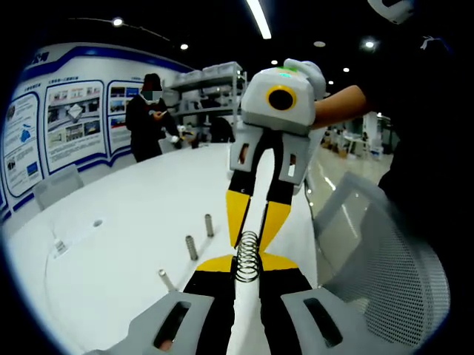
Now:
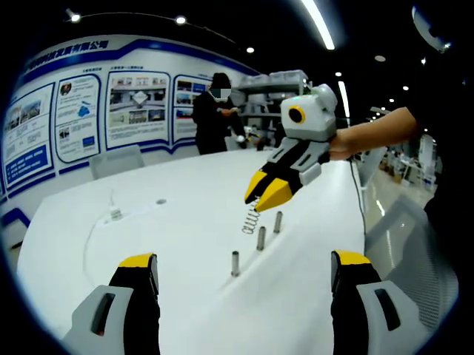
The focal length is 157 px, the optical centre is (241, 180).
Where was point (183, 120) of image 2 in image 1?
[118, 128]
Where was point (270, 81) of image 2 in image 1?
[204, 76]
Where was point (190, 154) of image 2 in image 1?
[127, 164]
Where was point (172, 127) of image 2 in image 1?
[109, 138]
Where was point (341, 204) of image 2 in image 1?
hidden
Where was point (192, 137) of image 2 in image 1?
[128, 145]
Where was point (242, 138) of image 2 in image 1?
[176, 138]
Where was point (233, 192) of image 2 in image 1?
[166, 199]
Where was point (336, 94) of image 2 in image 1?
hidden
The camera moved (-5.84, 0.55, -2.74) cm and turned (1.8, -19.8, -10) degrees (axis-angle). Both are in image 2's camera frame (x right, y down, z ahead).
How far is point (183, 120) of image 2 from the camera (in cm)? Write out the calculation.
Same point in image 1: (118, 128)
Lens distortion: too large to triangulate
Estimated depth ≈ 213.8 cm
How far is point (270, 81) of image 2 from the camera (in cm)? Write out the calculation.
Same point in image 1: (204, 76)
Lens distortion: too large to triangulate
Estimated depth ≈ 220.5 cm
